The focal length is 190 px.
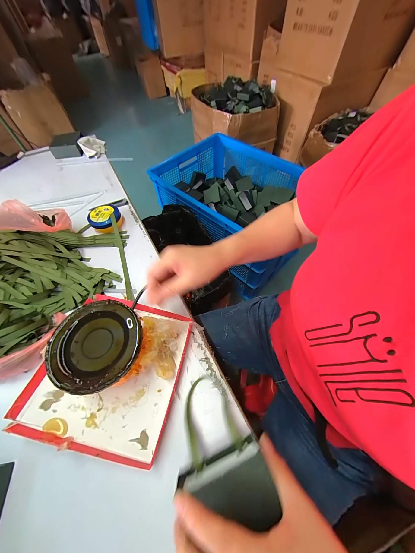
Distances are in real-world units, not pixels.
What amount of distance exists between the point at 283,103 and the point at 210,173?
2.437 ft

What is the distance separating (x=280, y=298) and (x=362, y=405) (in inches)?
10.21

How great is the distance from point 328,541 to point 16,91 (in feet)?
9.478

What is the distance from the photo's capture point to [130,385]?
28.8cm

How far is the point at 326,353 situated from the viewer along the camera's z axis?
0.739ft

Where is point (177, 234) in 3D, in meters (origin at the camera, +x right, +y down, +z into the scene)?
(-0.158, -0.223, 1.011)

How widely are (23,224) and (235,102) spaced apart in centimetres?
161.6

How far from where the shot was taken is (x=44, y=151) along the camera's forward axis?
0.669 meters

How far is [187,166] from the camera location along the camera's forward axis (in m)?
1.142

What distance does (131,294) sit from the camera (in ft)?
1.238

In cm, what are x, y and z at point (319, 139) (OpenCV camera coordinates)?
(70.0, -85.6, 120.0)

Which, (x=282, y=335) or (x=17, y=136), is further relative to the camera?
(x=17, y=136)

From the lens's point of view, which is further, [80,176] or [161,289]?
[80,176]

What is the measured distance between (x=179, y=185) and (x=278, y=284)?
84.4 centimetres

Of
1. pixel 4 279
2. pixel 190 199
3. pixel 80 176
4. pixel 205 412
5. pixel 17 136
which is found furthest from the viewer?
pixel 17 136

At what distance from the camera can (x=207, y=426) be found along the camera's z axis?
9.65 inches

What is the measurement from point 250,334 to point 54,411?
38.1 centimetres

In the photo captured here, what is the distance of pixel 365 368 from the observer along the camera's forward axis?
0.191 meters

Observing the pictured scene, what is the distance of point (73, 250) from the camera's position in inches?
17.22

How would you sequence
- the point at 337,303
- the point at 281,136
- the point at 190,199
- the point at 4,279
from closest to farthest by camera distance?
the point at 337,303, the point at 4,279, the point at 190,199, the point at 281,136

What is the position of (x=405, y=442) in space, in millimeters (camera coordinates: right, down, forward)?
(166, 139, 161)

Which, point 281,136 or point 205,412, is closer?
point 205,412

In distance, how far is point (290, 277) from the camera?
1.190 metres
